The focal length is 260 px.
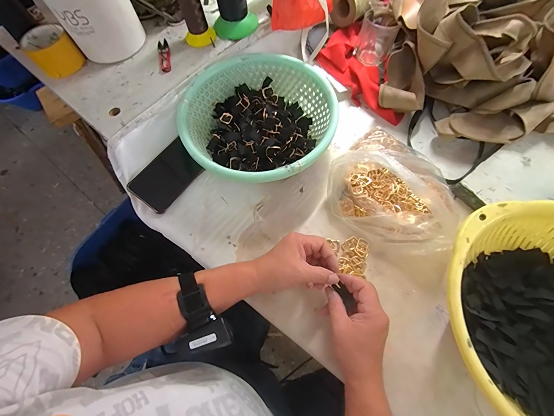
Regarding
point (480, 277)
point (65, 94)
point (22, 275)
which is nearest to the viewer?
point (480, 277)

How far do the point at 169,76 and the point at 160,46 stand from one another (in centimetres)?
9.7

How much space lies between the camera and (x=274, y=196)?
482mm

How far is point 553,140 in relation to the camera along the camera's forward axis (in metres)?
0.46

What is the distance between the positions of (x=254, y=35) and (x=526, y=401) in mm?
697

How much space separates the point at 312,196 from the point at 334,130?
0.12 metres

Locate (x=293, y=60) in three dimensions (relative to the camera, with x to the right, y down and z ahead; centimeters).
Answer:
(3.0, -27.5, 49.3)

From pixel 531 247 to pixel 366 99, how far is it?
0.37 meters

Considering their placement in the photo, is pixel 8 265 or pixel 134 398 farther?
pixel 8 265

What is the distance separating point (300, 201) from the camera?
47.5 centimetres

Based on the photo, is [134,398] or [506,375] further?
[506,375]

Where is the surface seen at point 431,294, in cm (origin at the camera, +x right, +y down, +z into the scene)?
(23.6, 13.1, 40.4)

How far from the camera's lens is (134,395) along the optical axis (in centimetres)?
25.3

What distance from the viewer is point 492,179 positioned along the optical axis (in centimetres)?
44.0

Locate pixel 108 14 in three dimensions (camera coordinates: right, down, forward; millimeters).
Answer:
(-298, -342, 470)

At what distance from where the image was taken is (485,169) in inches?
17.57

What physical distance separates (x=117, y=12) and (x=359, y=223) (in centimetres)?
57.0

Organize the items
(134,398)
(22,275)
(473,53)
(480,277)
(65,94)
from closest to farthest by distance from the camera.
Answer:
(134,398) < (480,277) < (473,53) < (65,94) < (22,275)

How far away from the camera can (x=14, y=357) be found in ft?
0.73

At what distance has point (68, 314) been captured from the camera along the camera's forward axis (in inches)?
11.81

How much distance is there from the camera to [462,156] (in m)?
0.49

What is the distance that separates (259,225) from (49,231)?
4.732 feet

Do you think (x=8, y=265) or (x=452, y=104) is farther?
(x=8, y=265)
